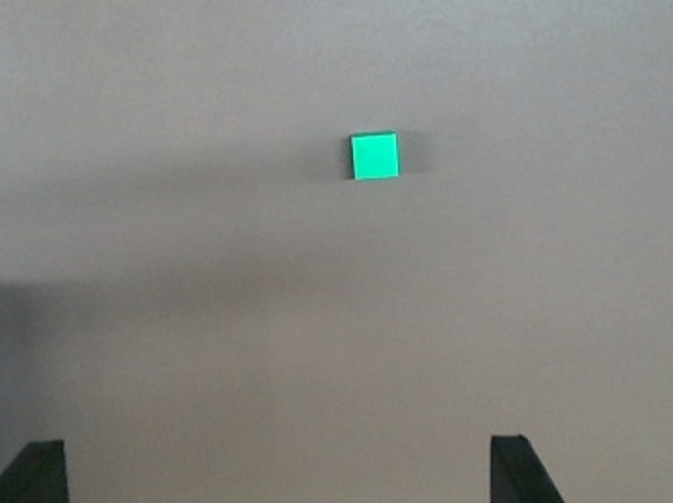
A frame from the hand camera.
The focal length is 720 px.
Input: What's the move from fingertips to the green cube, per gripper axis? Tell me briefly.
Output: Travel 5.4 centimeters to the right, 3.7 centimeters up and 43.4 centimeters forward.
